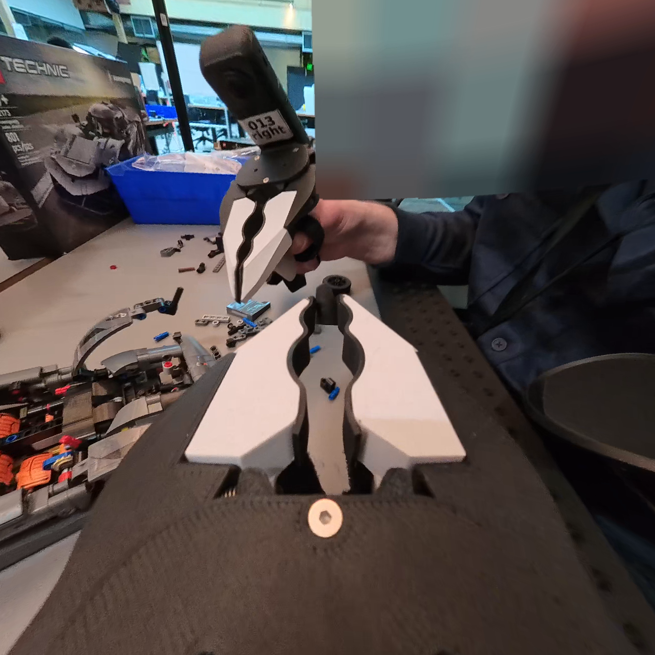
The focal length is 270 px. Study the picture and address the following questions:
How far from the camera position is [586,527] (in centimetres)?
17.2

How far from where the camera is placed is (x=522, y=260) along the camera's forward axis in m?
0.297

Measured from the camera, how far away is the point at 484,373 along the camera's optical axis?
272 mm

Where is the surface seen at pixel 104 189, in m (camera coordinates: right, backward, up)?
(-0.428, -0.528, 0.266)

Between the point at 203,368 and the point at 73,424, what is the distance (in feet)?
0.278

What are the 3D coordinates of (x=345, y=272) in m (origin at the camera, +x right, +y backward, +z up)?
(0.030, -0.467, 0.094)

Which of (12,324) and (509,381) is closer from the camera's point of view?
(509,381)

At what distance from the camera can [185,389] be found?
0.220 meters

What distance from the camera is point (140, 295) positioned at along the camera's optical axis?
37.4 centimetres

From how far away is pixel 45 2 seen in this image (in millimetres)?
4919

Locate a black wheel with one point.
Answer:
(336, 283)

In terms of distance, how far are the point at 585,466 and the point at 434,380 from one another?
25.8cm

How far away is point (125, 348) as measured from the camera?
0.294 meters

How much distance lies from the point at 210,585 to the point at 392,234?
357 mm

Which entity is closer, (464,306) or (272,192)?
(272,192)

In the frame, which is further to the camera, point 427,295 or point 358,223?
point 427,295

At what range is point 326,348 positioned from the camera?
0.317m

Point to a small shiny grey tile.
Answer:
[248, 308]

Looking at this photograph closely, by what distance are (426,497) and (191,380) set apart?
0.232 m
